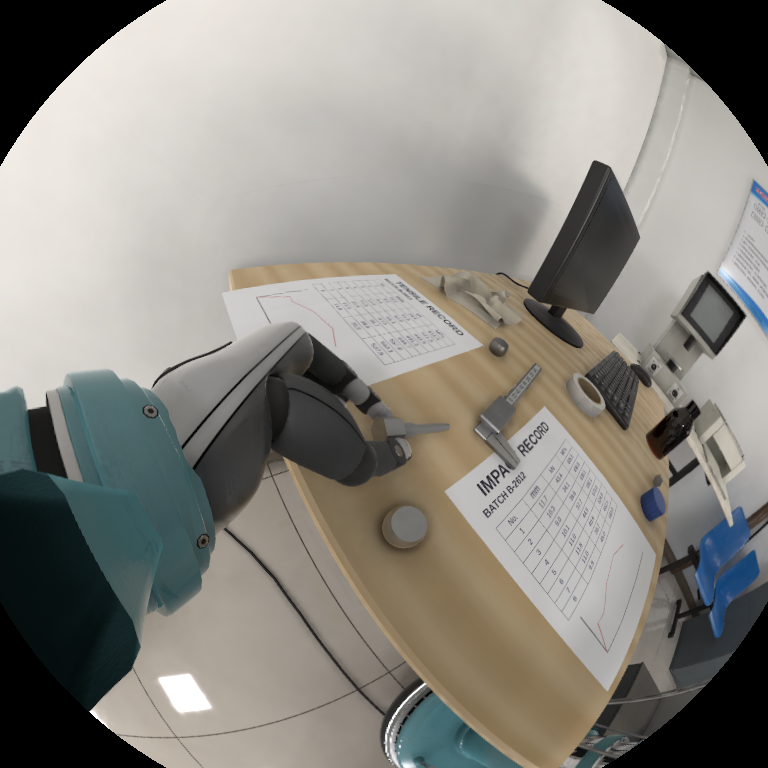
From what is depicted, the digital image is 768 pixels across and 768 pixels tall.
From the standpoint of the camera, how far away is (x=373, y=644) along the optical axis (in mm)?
540

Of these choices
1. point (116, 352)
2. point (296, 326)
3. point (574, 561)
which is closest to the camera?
point (296, 326)

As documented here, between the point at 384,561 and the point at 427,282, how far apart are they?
17.89 inches

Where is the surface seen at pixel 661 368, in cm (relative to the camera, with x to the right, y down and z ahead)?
(118.6, -6.6, 69.0)

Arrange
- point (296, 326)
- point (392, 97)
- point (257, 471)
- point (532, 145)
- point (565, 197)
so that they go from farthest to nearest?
1. point (565, 197)
2. point (532, 145)
3. point (392, 97)
4. point (296, 326)
5. point (257, 471)

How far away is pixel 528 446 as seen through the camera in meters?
0.246

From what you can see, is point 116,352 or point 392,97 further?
point 116,352

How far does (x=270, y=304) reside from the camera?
29.0cm

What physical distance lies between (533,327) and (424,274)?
0.841 ft

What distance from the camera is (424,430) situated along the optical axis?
7.30 inches

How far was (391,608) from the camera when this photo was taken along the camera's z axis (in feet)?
0.394

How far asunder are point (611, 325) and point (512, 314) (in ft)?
4.825

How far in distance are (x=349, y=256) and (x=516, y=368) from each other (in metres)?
0.377

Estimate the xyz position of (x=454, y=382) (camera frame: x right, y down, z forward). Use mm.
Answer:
(77, -2, 283)

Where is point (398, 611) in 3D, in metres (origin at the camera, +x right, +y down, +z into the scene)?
(0.009, 0.138, 0.119)

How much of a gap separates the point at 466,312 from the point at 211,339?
481mm

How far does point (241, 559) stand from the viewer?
62.4cm

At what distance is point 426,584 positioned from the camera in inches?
5.34

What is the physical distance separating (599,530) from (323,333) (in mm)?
376

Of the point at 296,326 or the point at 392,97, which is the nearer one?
the point at 296,326

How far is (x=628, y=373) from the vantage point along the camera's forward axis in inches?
20.43

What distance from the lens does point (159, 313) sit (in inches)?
13.22

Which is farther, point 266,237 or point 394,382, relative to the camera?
point 266,237
